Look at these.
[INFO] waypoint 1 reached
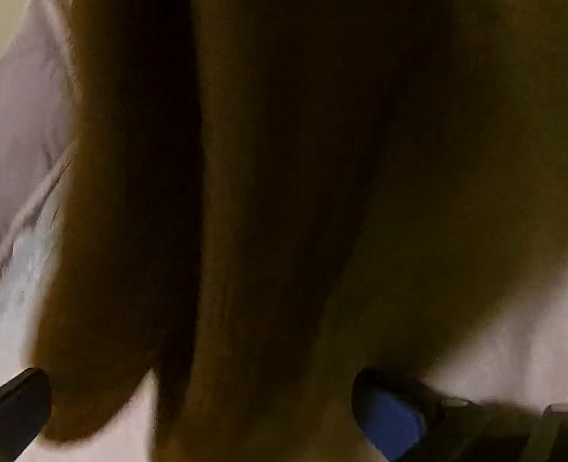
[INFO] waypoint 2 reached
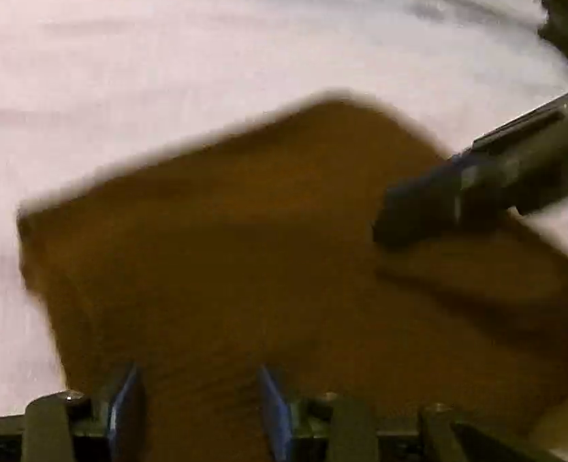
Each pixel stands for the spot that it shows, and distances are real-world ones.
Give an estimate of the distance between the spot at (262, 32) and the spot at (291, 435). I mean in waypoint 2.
573 mm
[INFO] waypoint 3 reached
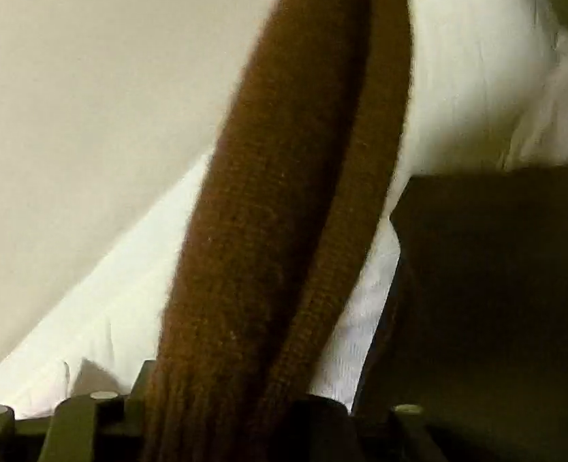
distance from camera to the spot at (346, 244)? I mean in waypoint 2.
238 mm
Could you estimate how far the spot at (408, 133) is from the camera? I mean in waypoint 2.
333 mm
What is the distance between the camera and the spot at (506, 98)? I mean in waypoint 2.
501 mm
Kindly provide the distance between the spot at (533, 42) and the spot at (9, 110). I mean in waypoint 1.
1020 mm
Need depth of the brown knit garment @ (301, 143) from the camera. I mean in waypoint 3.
100 mm
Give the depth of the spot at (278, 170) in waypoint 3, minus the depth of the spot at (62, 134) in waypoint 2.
-268 mm
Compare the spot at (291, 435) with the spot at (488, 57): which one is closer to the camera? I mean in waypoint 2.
the spot at (291, 435)
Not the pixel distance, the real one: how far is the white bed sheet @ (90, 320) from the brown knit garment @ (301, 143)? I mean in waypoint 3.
631 mm
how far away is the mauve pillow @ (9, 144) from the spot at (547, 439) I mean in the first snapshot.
1063 mm
